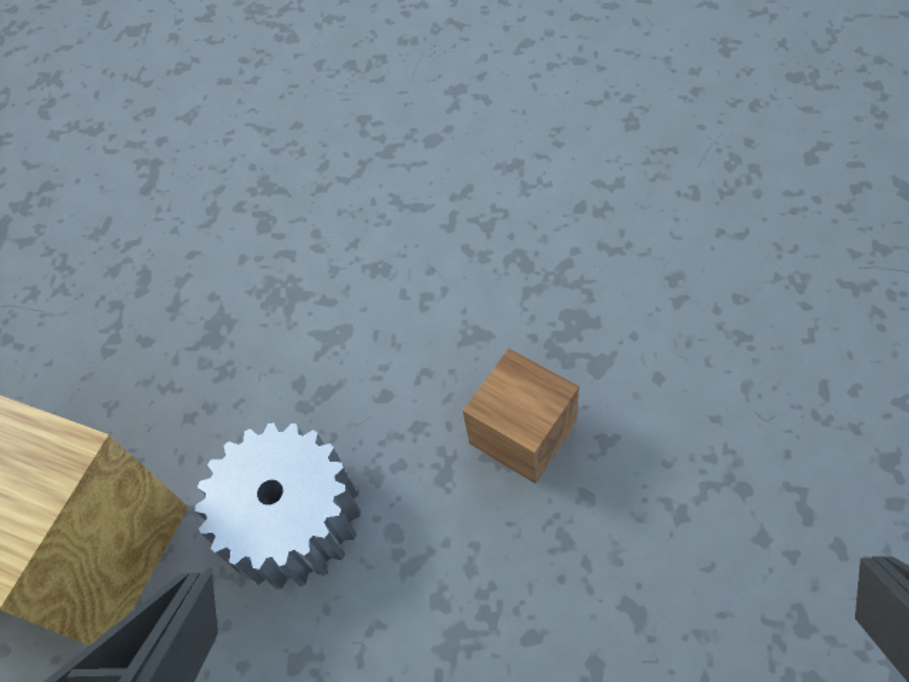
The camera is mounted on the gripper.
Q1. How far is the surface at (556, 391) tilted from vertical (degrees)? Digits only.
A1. 90

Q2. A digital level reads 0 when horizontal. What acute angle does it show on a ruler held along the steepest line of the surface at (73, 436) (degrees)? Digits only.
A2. 0

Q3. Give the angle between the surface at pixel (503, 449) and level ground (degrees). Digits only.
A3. 90

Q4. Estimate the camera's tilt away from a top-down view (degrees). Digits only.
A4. 31

